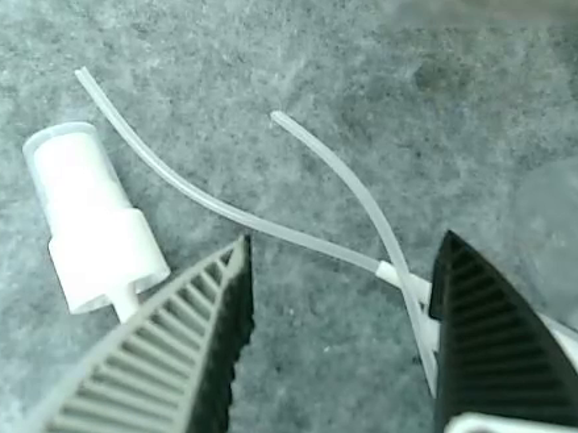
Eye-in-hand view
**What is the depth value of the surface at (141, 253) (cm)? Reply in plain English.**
I'd say 14.2 cm.

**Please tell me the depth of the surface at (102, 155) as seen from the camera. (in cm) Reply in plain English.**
The surface at (102, 155) sits about 15.0 cm away.

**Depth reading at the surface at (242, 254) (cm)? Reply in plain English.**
Roughly 13.0 cm from the viewpoint.

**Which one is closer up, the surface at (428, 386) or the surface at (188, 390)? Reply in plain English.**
The surface at (188, 390), by the look of it.

